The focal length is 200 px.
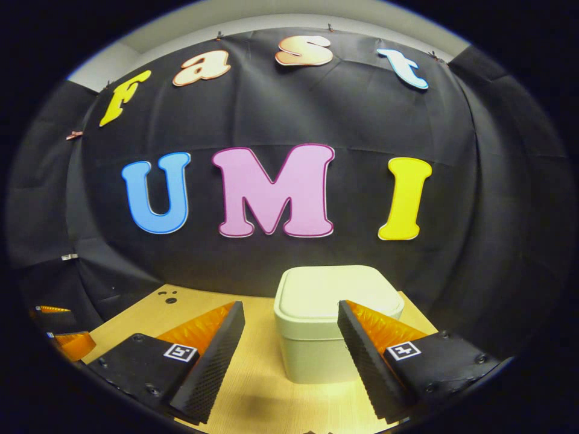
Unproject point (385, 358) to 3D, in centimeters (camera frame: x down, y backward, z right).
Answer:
(7.3, -5.7, 4.4)

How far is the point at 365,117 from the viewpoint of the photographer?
44.9 centimetres

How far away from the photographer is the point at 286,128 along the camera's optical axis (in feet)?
1.557

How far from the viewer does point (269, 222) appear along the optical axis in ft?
1.817

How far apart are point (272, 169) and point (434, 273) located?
0.733m

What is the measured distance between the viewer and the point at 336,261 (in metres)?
0.592

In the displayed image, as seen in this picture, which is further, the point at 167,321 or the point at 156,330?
the point at 167,321

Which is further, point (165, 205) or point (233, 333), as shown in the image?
point (165, 205)

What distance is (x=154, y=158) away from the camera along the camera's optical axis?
494 millimetres

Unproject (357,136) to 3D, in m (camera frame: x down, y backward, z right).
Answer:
(-0.251, -0.467, 0.184)

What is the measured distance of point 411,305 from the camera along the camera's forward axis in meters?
0.517

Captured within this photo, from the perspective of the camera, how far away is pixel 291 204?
0.534 metres

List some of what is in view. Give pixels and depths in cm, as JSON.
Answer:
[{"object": "bin", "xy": [319, 337], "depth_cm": 21.0}]

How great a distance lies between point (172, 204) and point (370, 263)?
676 mm

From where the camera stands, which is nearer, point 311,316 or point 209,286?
point 311,316

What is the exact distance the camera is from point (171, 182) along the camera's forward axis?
510 mm

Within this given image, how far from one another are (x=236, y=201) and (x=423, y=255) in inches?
26.00

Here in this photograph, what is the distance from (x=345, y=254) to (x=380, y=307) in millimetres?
359
